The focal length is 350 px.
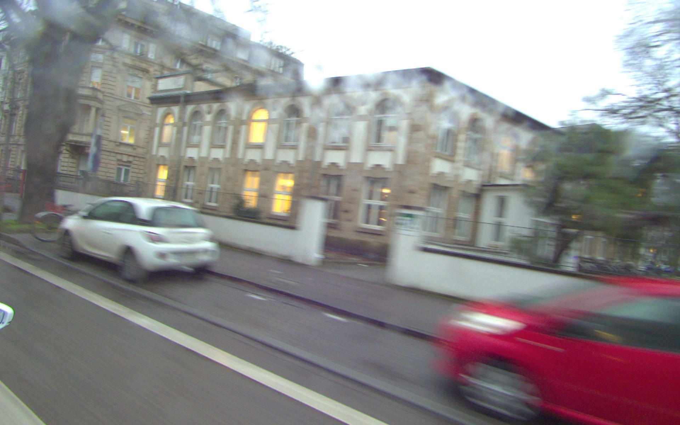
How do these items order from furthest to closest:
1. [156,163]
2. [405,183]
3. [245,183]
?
[156,163]
[245,183]
[405,183]

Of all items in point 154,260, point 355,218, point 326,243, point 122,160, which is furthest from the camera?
point 122,160

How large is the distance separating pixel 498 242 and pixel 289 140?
496 inches

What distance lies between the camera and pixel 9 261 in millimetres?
6667

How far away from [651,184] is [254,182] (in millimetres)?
17310

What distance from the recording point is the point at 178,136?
23358mm

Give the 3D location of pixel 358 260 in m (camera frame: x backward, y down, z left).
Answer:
(-11.91, 1.25, -0.56)

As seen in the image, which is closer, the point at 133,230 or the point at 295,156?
the point at 133,230

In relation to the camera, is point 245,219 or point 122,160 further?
point 122,160

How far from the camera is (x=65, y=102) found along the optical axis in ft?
33.8

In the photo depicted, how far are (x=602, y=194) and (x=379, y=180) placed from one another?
8961 millimetres

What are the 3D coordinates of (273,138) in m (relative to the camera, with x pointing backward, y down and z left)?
(-19.20, -4.42, 3.73)

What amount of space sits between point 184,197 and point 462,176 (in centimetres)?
1746

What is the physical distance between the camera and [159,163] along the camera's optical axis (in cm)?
2438

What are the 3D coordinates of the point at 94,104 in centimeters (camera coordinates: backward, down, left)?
(-3011, -976, 2134)

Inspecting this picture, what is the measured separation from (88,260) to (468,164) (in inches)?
593

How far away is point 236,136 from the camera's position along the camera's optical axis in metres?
20.5

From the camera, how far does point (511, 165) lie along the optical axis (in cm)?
1876

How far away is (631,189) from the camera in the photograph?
982 centimetres

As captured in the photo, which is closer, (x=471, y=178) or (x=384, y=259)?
(x=384, y=259)

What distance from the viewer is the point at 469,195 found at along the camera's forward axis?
1718 cm

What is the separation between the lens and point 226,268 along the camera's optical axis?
8.31 meters

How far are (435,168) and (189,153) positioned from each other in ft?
52.6
